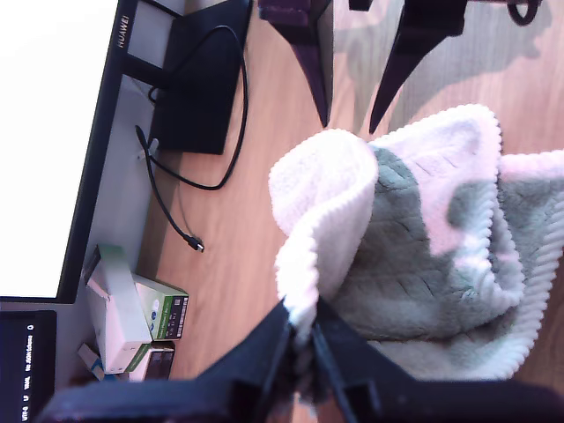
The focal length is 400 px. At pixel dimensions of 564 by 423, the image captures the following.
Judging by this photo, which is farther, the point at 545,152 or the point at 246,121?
the point at 246,121

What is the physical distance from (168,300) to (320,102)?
0.925 ft

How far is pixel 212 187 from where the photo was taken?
17.35 inches

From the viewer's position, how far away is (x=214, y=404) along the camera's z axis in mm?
54

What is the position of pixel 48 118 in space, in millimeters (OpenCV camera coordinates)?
(-215, -88, 360)

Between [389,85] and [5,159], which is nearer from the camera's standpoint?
[389,85]

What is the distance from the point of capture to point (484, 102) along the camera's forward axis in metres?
0.243

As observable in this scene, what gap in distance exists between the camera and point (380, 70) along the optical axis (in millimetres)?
305

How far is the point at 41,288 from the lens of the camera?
376mm

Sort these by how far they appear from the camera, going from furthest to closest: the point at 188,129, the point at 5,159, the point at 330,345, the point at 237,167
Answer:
the point at 188,129, the point at 237,167, the point at 5,159, the point at 330,345

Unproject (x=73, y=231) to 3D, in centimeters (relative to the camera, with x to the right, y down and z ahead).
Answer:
(-20.6, 1.4, 38.6)

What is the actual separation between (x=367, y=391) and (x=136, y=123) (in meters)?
0.540

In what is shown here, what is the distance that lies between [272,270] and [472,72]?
21.7 cm

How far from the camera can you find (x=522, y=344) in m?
0.192

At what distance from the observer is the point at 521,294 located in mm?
202

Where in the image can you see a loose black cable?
(157, 191)

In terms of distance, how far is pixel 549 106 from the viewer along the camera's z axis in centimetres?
21.9

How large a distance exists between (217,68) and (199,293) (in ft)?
0.835
